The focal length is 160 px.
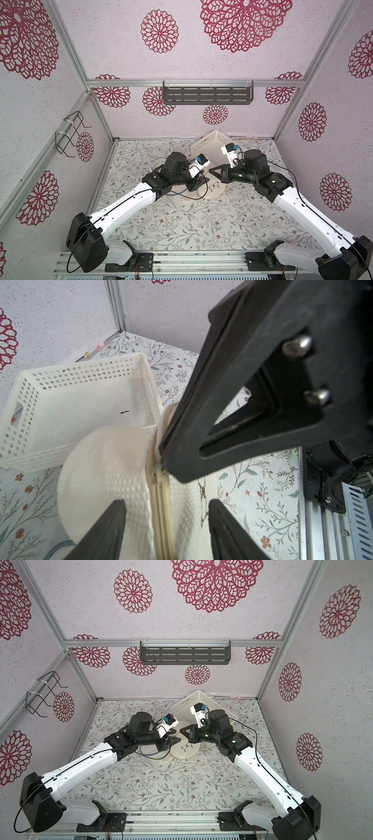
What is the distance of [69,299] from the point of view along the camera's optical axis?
0.455 m

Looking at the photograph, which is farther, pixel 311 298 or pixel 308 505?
pixel 308 505

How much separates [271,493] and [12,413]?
0.597m

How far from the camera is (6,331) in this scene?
34.1cm

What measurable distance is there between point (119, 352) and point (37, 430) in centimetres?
36.2

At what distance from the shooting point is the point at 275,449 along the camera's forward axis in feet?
0.236

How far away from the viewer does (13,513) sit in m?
0.266

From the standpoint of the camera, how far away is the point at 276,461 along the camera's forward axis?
1.331 ft

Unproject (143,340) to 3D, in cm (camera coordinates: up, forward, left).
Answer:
(30.6, 62.2, 17.9)

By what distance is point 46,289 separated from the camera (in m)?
0.389

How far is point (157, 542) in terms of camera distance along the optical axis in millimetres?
87

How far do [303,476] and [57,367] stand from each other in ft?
2.220

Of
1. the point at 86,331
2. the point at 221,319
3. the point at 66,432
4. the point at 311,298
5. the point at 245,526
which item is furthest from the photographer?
the point at 86,331

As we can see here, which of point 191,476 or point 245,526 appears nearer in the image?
point 191,476

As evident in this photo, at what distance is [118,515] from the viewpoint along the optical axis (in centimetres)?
7.4

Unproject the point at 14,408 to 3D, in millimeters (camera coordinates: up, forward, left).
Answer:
(25, 318, 398)

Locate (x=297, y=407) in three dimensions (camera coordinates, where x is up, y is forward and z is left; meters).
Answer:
(0.005, 0.071, -0.046)

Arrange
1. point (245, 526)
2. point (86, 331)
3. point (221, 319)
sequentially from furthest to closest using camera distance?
point (86, 331) → point (245, 526) → point (221, 319)

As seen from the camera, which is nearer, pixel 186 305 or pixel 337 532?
pixel 337 532

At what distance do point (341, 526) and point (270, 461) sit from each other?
0.508 feet

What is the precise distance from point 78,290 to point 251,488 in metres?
0.738

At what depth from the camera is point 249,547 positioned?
0.062 m

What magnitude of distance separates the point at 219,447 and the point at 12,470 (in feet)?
1.543
